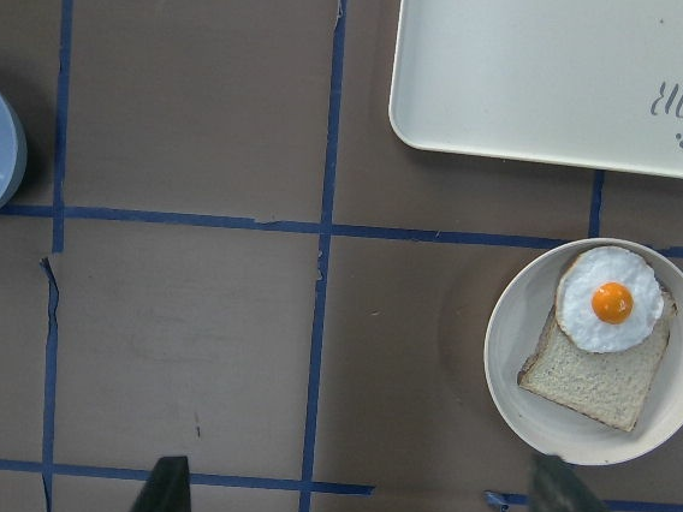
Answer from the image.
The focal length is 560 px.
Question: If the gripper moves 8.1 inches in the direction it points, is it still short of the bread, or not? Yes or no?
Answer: Yes

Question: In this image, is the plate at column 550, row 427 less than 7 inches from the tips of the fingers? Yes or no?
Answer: No

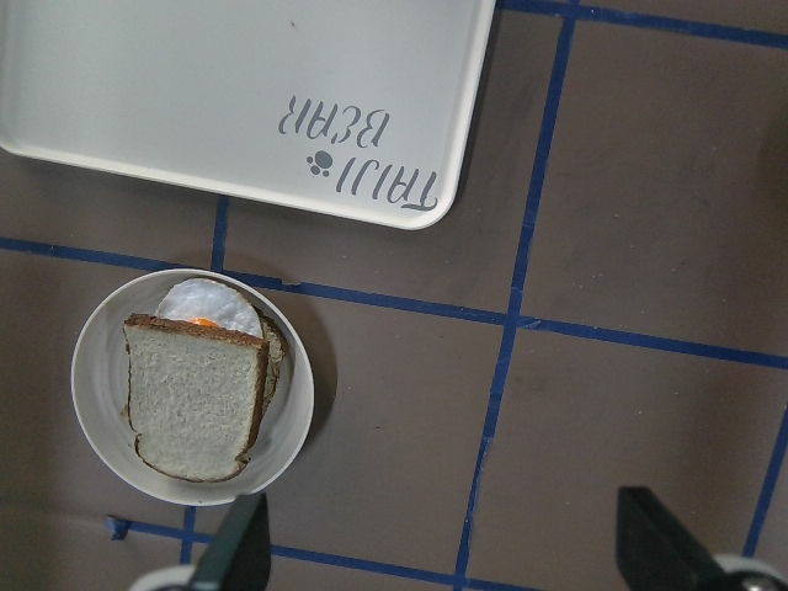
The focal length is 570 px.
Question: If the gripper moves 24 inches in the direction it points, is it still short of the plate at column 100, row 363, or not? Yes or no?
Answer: No

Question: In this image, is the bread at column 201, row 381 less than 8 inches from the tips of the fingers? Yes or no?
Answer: No

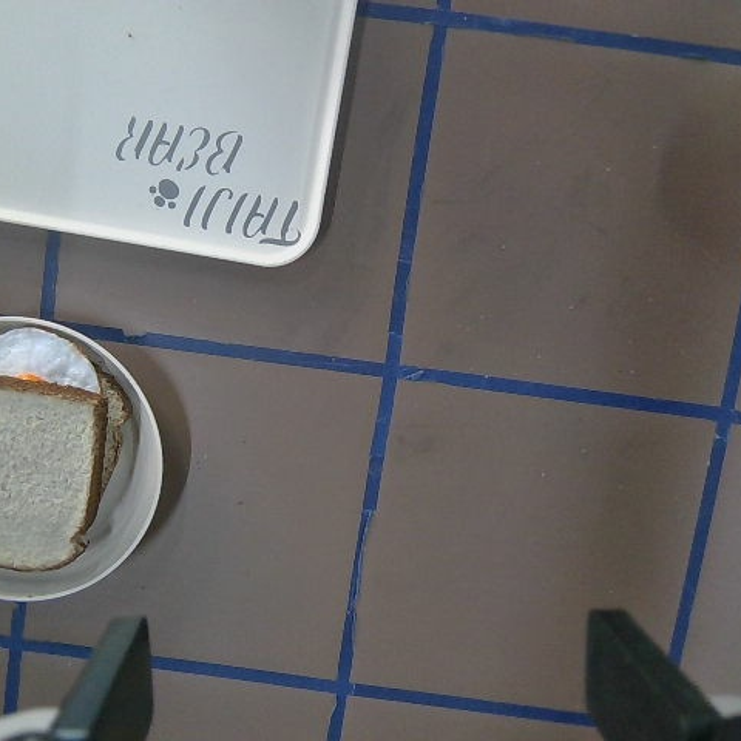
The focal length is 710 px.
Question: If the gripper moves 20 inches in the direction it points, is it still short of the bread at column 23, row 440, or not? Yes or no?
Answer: No

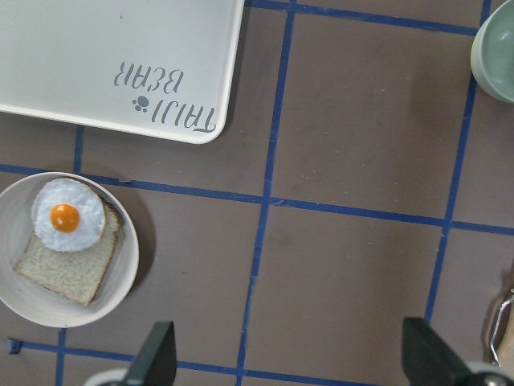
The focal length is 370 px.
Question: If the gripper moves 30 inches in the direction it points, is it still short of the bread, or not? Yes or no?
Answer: No

